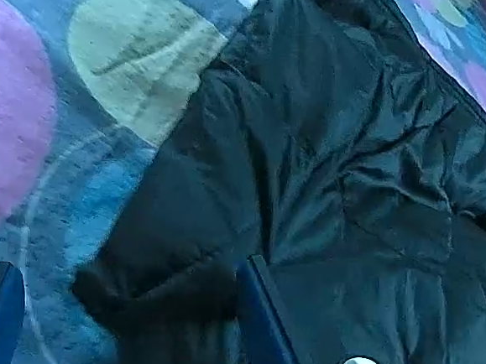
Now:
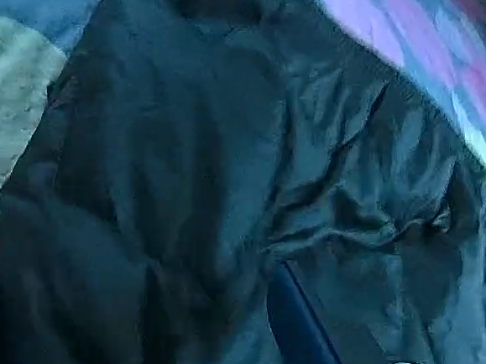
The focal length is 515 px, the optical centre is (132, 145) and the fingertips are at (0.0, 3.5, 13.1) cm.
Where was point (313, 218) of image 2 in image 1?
[386, 164]
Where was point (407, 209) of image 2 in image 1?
[463, 197]
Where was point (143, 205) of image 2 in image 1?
[283, 102]
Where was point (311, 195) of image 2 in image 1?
[387, 146]
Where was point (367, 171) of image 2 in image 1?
[432, 152]
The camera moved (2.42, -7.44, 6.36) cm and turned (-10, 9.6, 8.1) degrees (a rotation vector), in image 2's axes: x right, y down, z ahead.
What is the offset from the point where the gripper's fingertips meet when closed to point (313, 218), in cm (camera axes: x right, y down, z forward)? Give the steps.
In image 1: (386, 164)
Lens distortion: large, but it has little effect on this depth
Corrected for the turn = (386, 164) rotated by (10, -9.6, -8.1) degrees = (283, 47)
Parallax in y = 47 - 218 = -171 px
Pixels from centre = 47 - 145 = -98 px
Depth = (focal length * move down - pixels from centre * move ahead) / parallax = (515 * (-7.44) - (-98) * 6.36) / (-171) = (-3831.6 - (-623.28)) / (-171) = -3208.32 / (-171) = 18.8 cm
Right of the camera ~ 6.9 cm
Down from the camera ~ 2.8 cm
Offset = (right, down, depth) - fingertips = (6.9, 2.8, 18.8) - (0.0, 3.5, 13.1) = (6.9, -0.7, 5.7) cm
Between the fingers? no
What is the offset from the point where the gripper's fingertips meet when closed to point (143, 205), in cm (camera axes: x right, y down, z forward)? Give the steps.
In image 1: (283, 102)
Lens distortion: small
Corrected for the turn = (283, 102) rotated by (10, -9.6, -8.1) degrees = (183, -3)
Parallax in y = -3 - 205 = -208 px
Pixels from centre = -3 - 145 = -148 px
Depth = (focal length * move down - pixels from centre * move ahead) / parallax = (515 * (-7.44) - (-148) * 6.36) / (-208) = (-3831.6 - (-941.28)) / (-208) = -2890.32 / (-208) = 13.9 cm
Right of the camera = (x - centre x) * depth / focal length = (143 - 132) * 13.9 / 515 = 0.3 cm
Down from the camera = (y - centre y) * depth / focal length = (205 - 145) * 13.9 / 515 = 1.6 cm
Offset = (right, down, depth) - fingertips = (0.3, 1.6, 13.9) - (0.0, 3.5, 13.1) = (0.3, -1.9, 0.8) cm
Between the fingers? maybe
